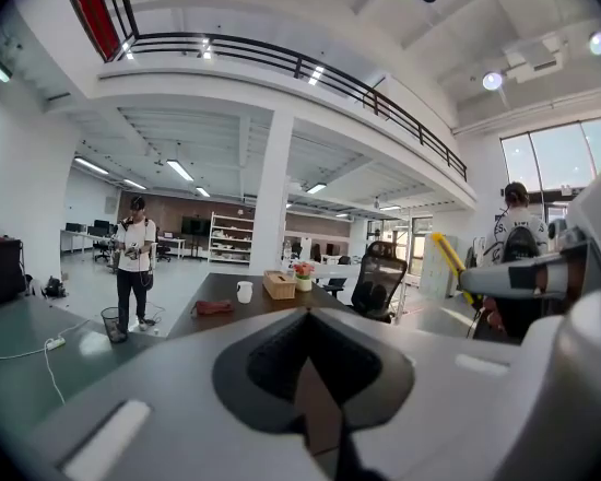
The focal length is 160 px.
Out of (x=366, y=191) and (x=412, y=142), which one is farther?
(x=366, y=191)

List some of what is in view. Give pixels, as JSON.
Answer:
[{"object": "utility knife", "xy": [448, 258]}]

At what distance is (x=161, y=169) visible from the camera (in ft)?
11.20

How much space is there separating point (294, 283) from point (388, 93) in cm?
394.7

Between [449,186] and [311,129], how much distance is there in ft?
9.89

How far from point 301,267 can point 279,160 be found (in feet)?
3.24

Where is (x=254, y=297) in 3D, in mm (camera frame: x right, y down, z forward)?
(-247, 306, 845)

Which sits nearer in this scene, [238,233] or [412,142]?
[412,142]

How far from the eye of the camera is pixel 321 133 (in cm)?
163.6

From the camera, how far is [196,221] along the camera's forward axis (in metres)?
4.92

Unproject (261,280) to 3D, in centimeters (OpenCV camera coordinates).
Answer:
(-28.2, 29.1, 117.3)

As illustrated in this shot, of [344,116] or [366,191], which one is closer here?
[344,116]

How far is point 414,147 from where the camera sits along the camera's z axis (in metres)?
1.90

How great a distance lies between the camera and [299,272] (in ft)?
3.33

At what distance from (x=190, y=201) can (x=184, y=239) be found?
1.31 metres

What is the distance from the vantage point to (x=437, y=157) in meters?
2.16

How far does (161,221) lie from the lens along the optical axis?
4.67m

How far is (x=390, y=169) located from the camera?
8.879 feet
